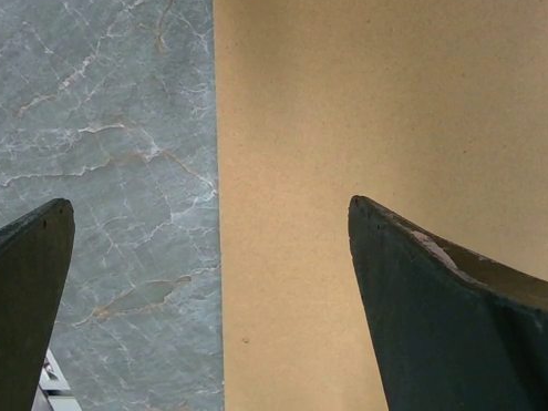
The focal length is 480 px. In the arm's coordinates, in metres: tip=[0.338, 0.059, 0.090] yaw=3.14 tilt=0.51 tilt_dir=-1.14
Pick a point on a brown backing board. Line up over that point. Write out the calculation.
Brown backing board: pixel (446, 11)
Spot straight below the gripper: (248, 120)
Offset right in the picture ≈ 0.075 m
Offset up in the picture ≈ 0.050 m
Picture right, in the arm's axes = (cos(yaw), sin(yaw)) = (cos(3.14), sin(3.14)) = (-1.000, 0.002)
Picture up, in the arm's axes = (-sin(yaw), cos(yaw)) = (-0.002, -1.000)
Move = offset right * picture right + offset up * picture up = 0.075 * (-1.000, 0.002) + 0.050 * (-0.002, -1.000) = (-0.075, -0.050) m
Goal = tip + move = (0.338, 0.059) + (-0.075, -0.050) = (0.263, 0.009) m
Length of the move = sqrt((-0.075)^2 + (-0.050)^2) = 0.090 m
Lined up to begin with (within 0.02 m)? 0.090 >= 0.02, so no
